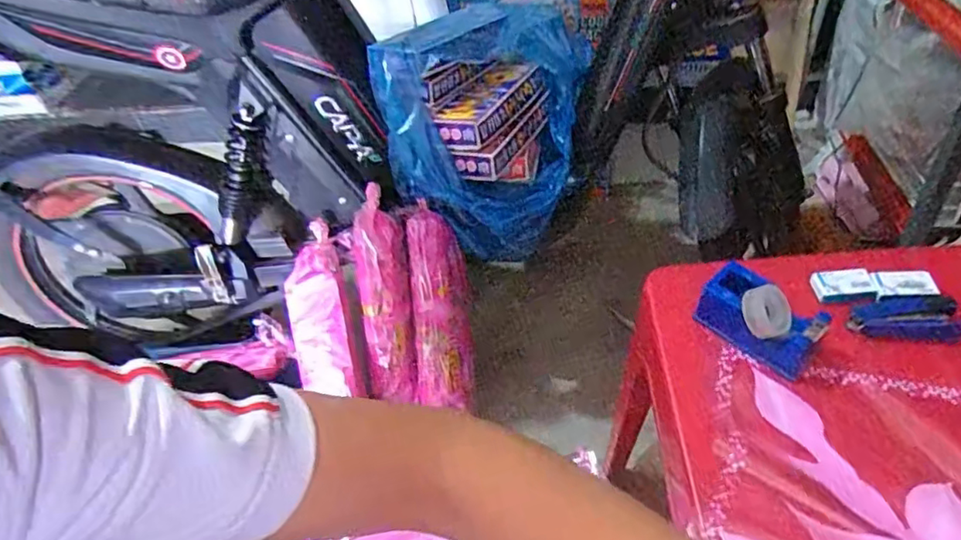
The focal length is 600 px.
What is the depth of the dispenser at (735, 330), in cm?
53.0
